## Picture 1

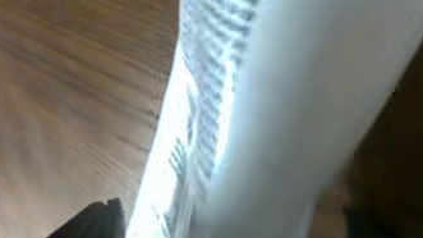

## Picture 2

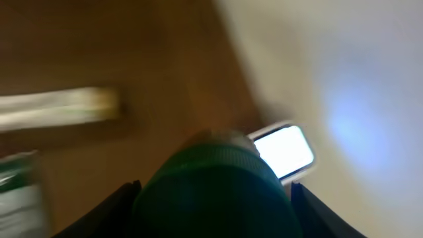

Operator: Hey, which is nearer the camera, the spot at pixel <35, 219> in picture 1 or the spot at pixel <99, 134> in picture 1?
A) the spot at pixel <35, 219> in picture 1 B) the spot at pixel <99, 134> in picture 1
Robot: B
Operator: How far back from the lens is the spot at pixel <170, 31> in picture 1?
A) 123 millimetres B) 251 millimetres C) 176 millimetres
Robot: A
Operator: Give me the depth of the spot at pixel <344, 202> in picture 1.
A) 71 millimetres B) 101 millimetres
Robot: B
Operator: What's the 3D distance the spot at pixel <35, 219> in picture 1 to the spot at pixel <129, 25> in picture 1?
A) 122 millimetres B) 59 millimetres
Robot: A
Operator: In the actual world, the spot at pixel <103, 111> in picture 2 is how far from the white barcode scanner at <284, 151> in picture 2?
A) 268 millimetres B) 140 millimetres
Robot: A
